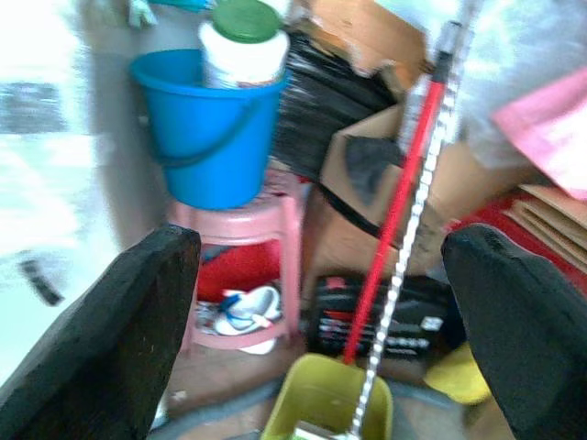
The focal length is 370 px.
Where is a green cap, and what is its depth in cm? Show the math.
Pixel: (244, 38)
Edge pixels: (212, 22), (282, 22)
Size in the image = 282 − 212 = 70 px
True size ≈ 10.9 cm
Distance from the camera = focal length × true size / size in the image = 370 × 10.9 / 70 = 57.6 cm
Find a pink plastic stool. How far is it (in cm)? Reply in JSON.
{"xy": [244, 235], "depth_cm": 75.1}
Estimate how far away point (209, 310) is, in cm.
89.7
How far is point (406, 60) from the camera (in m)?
0.826
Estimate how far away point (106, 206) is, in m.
0.432
